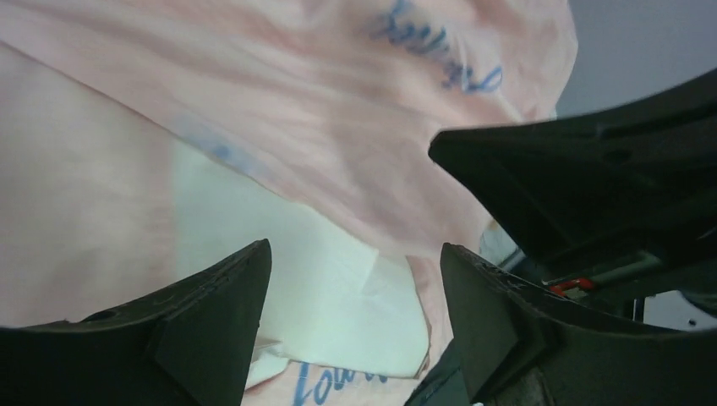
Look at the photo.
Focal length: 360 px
<question>Work out whether the spot at column 669, row 222 or the spot at column 518, row 219 is the more distant one.
(1) the spot at column 518, row 219
(2) the spot at column 669, row 222</question>
<answer>1</answer>
<question>Can you estimate how far the spot at column 541, row 129 is from the spot at column 382, row 127?
(1) 4 cm
(2) 6 cm
(3) 8 cm
(4) 12 cm</question>
<answer>4</answer>
<question>Of the two, the spot at column 382, row 127 and the spot at column 533, row 149, which one is farther back?
(1) the spot at column 533, row 149
(2) the spot at column 382, row 127</question>
<answer>2</answer>
<question>I need to know which is nearer the camera, the spot at column 391, row 47 or the spot at column 221, row 255.
(1) the spot at column 221, row 255
(2) the spot at column 391, row 47</question>
<answer>1</answer>
